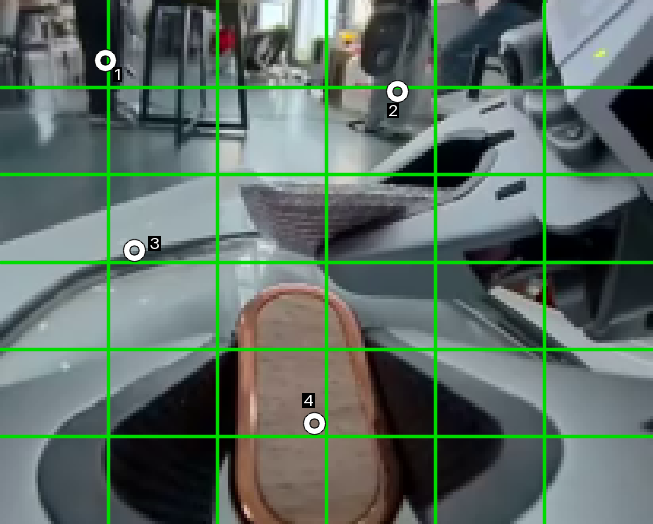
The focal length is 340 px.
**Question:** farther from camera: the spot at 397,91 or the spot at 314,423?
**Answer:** The spot at 397,91.

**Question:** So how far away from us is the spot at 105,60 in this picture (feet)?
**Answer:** 4.7 ft.

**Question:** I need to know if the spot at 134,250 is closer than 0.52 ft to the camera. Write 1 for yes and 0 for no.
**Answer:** 0

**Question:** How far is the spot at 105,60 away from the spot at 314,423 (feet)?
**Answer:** 7.0 ft.

